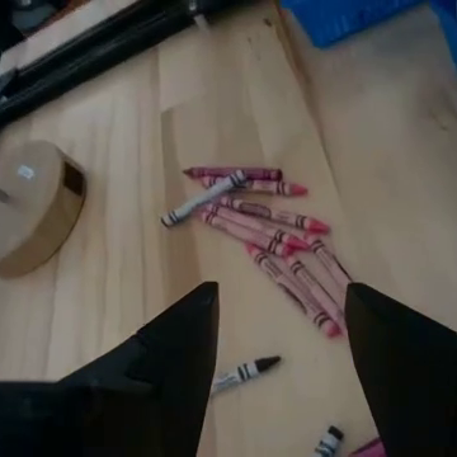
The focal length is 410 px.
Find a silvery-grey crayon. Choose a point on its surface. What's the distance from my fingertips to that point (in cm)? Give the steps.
Where the fingertips would meet: pixel (287, 304), depth ≈ 11.0 cm
Silvery-grey crayon: pixel (236, 178), depth ≈ 31.1 cm
Ahead = object depth − fingertip depth = 31.1 − 11.0 = 20.1 cm
Right of the fingertips ≈ -1.9 cm
Down from the fingertips ≈ -6.0 cm
Straight-line distance = √(ahead² + right² + down²) = √(20.1² + (-1.9)² + (-6.0)²) = 21.1 cm
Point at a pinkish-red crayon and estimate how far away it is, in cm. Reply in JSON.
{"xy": [248, 235], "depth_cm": 29.2}
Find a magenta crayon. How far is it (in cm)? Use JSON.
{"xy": [310, 309], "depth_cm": 25.0}
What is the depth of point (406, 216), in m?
0.258
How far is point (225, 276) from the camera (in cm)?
29.4
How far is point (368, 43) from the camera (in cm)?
33.7
